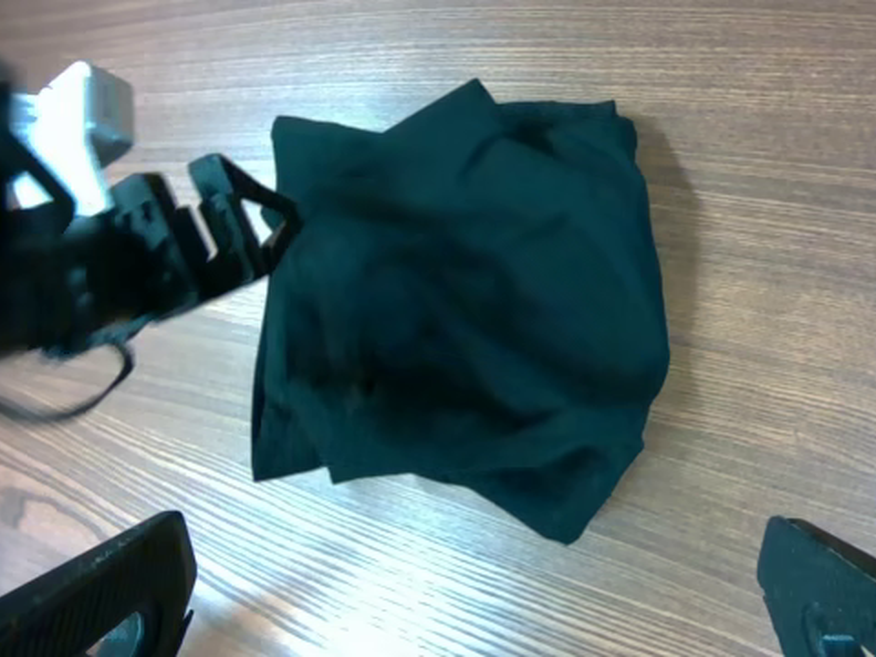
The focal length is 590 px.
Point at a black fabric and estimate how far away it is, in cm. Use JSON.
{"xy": [464, 364], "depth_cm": 39.4}
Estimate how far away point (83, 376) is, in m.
0.59
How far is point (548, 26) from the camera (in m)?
0.42
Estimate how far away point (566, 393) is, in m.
0.37
